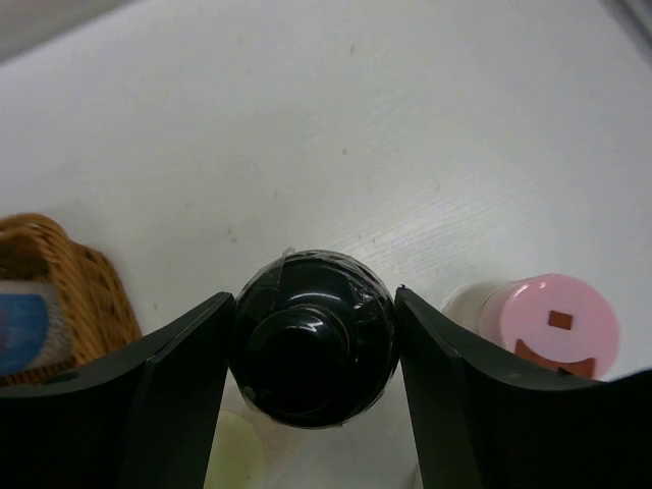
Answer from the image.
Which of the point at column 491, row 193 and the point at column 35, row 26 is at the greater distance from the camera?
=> point at column 35, row 26
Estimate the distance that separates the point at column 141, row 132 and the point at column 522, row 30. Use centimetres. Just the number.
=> 31.3
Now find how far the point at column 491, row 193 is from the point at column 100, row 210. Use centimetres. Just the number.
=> 29.7
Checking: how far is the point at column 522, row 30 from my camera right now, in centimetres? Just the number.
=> 30.7
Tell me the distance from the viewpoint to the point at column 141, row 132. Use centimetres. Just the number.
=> 32.5
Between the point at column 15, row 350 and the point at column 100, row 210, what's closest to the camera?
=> point at column 15, row 350
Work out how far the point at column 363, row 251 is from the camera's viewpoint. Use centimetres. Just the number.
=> 28.4
